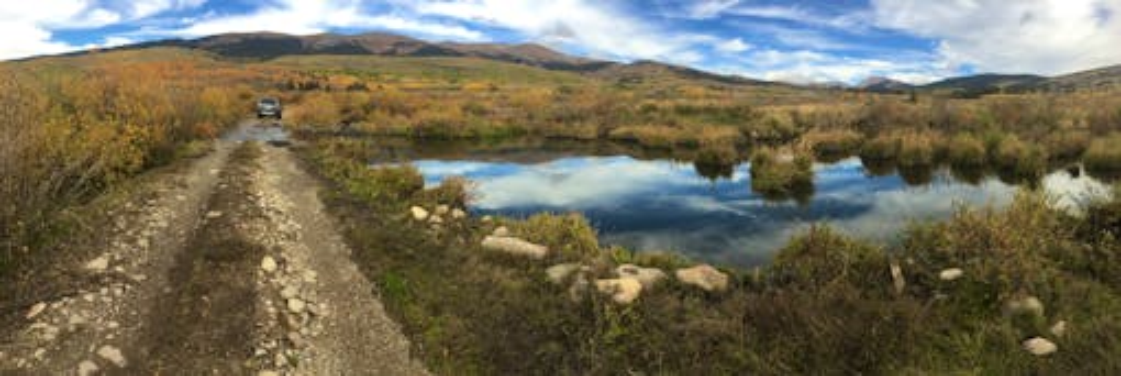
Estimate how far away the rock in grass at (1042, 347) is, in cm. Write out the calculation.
Edge pixels: (1023, 347), (1056, 344)
Actual span ≈ 37.0 cm
Span in pixels = √((1056 - 1023)² + (347 - 344)²) = 33 px
Focal length ≈ 670 px
Distance = focal length · actual span / span in pixels = 670 · 37.0 / 33 = 751.2 cm
